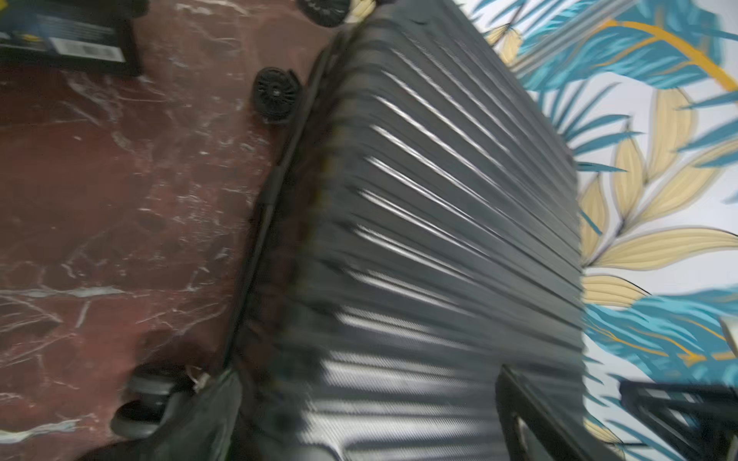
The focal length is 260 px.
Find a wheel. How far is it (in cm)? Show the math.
Pixel: (275, 92)
Edge pixels: (267, 121), (281, 69)
Apparent size = sqrt((281 - 267)^2 + (121 - 69)^2) = 54 px
True size: about 7.0 cm
Depth = focal length * true size / apparent size = 260 * 7.0 / 54 = 33.7 cm
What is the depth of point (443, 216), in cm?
17.3
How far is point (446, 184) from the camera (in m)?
0.178
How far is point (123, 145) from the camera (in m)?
0.263
